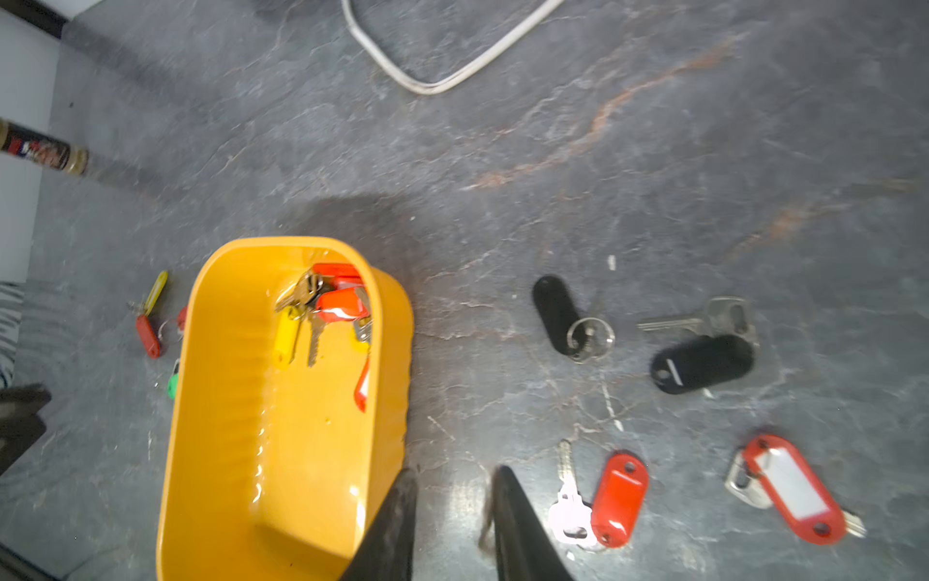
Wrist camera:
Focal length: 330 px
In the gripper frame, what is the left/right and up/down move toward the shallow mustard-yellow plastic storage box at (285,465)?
Left by 6 inches and down by 6 inches.
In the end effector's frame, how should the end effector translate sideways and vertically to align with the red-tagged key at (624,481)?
Right by 4 inches and down by 3 inches.
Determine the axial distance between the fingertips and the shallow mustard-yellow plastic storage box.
5 inches.
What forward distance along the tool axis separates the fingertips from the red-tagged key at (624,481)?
2 inches.
